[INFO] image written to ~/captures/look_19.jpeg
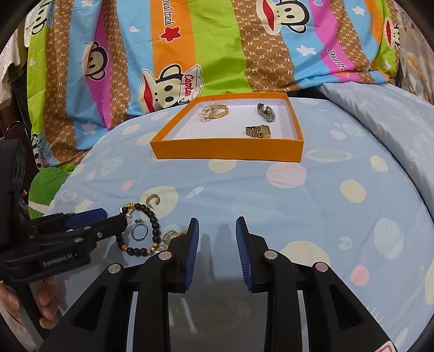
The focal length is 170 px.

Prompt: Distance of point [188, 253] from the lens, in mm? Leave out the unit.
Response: 83

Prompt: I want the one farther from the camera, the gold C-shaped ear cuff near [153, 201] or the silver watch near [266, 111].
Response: silver watch

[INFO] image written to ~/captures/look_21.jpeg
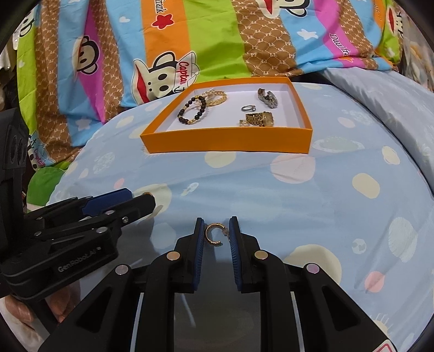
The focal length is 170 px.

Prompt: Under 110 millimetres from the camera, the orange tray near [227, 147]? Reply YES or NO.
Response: NO

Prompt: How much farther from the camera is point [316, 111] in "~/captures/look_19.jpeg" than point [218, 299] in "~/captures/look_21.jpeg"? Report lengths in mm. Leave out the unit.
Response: 204

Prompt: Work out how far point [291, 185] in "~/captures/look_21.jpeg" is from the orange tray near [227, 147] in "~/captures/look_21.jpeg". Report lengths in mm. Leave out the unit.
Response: 82

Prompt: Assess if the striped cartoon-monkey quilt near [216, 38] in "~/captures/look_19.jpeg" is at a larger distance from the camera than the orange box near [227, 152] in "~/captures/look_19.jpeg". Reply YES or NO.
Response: YES

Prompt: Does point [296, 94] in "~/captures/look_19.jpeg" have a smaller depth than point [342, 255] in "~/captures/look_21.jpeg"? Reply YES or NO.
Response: NO

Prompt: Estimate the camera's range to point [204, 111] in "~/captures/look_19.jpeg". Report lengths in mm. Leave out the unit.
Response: 340

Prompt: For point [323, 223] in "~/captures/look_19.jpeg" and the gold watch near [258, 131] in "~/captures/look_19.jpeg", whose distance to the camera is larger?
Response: gold watch near [258, 131] in "~/captures/look_19.jpeg"

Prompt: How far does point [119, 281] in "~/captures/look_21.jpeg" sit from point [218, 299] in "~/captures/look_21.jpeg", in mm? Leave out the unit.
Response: 69

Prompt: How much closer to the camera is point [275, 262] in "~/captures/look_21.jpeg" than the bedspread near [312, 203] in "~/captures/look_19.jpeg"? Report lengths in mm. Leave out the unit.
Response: 79

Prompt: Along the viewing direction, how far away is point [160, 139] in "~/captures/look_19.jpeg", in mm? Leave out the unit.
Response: 255

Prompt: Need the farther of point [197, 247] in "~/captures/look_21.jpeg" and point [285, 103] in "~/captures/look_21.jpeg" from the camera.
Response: point [285, 103] in "~/captures/look_21.jpeg"

